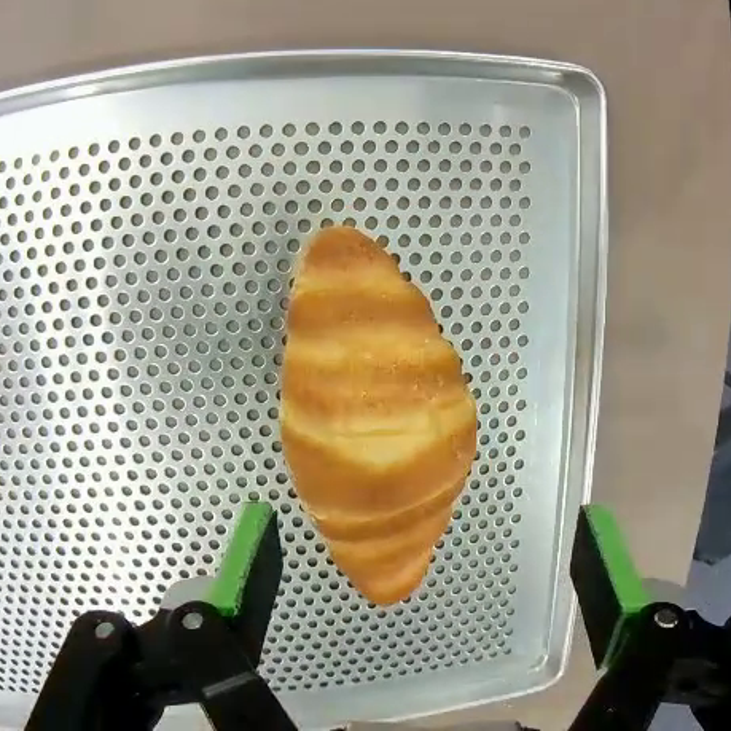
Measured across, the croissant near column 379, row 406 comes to 0.066 m.
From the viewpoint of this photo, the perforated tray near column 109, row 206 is 0.183 m away.
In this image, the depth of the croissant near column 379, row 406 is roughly 0.176 m.
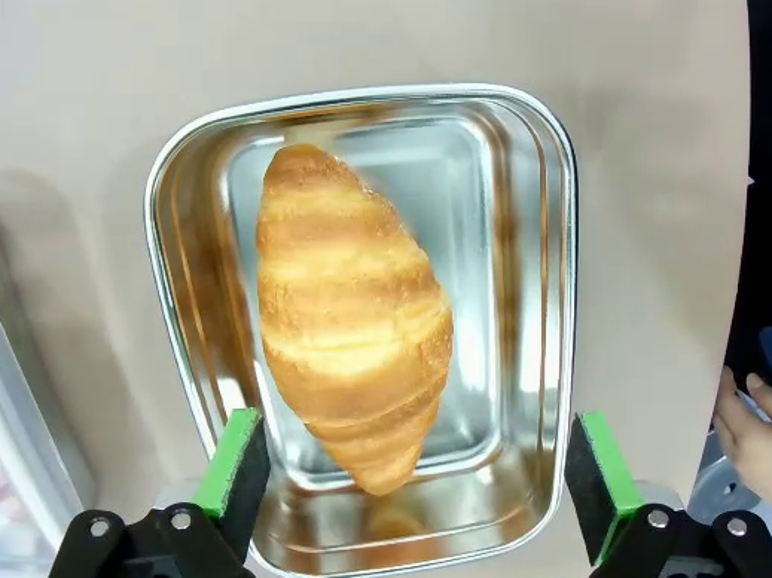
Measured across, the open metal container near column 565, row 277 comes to 0.127 m.
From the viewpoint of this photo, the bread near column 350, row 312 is 0.167 m away.
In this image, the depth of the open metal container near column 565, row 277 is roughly 0.166 m.
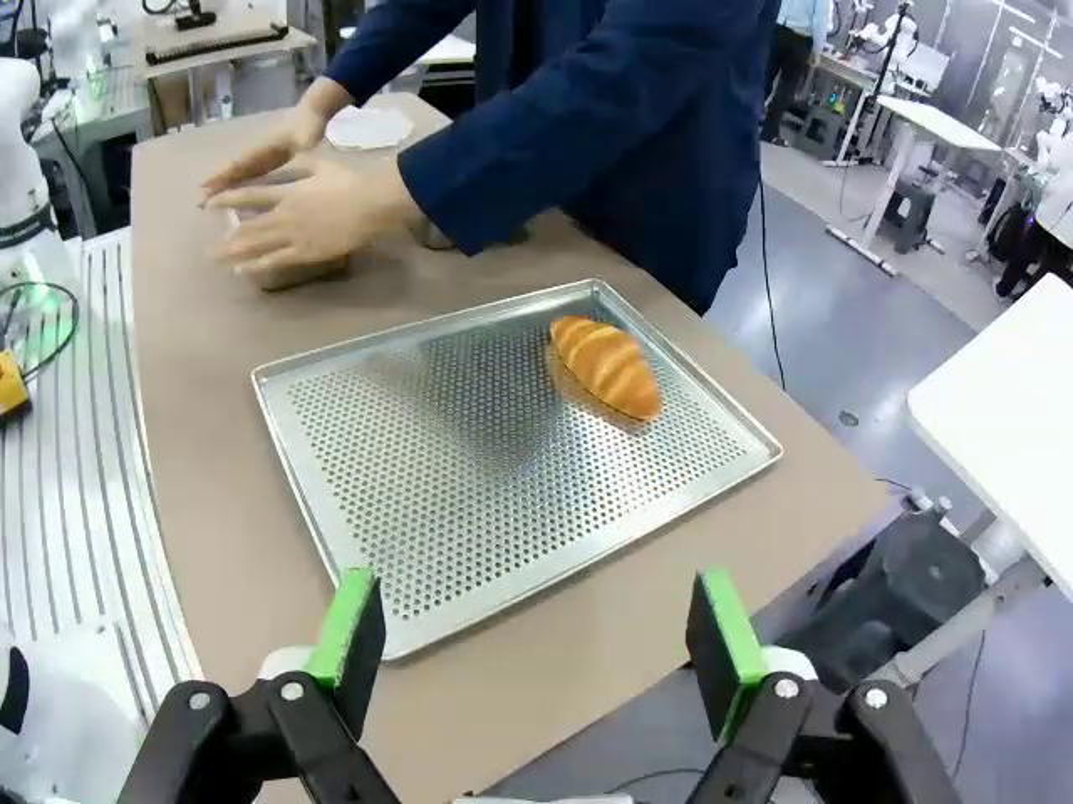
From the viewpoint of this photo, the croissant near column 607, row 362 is 0.550 m away.
